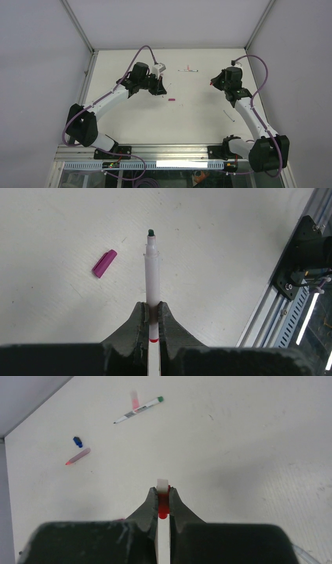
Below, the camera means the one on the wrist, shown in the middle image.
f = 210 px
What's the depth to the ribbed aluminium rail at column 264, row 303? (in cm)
About 42.3 centimeters.
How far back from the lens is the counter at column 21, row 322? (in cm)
About 23.6 centimeters.
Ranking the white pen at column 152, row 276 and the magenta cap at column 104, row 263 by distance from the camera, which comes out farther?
The magenta cap.
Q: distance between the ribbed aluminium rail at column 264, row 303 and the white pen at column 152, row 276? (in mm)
About 359 millimeters.
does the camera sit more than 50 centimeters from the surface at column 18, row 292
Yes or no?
No.
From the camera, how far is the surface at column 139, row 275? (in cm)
About 30.4 centimeters.
